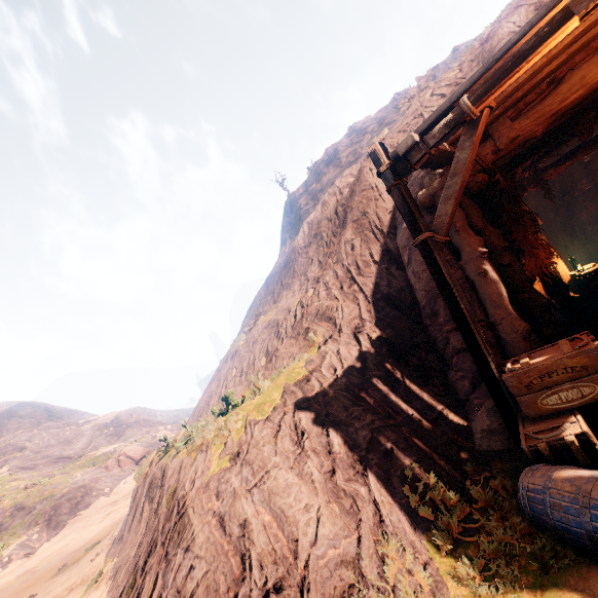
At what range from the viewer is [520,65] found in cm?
365

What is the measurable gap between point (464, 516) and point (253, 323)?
32.5 ft

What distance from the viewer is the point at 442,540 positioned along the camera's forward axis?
3.74 meters

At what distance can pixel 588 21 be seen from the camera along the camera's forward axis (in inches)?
167

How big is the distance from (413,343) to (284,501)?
3.97 meters

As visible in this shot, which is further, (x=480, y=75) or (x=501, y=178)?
(x=501, y=178)

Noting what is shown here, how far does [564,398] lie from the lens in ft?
13.0

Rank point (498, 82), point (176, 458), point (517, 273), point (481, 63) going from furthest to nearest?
point (481, 63) → point (176, 458) → point (517, 273) → point (498, 82)

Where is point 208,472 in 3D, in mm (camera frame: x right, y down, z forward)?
(-1488, 2835, 5370)

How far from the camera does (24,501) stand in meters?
28.5

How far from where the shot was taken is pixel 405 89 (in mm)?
35947

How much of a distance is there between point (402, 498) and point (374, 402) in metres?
1.64

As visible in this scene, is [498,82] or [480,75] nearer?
[498,82]

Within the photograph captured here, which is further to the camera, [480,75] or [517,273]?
[517,273]

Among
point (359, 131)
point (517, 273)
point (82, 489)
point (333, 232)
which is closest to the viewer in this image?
point (517, 273)

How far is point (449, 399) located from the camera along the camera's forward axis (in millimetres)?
5737

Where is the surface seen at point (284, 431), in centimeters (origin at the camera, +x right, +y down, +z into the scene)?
(-24, 216, 539)

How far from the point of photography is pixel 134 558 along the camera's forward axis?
7134 mm

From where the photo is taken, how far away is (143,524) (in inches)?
336

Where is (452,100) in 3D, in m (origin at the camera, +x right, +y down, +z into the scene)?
(2.00, -2.59, 4.29)

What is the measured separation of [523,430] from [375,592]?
101 inches

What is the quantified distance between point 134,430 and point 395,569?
61604 mm

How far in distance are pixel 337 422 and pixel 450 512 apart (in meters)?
1.92
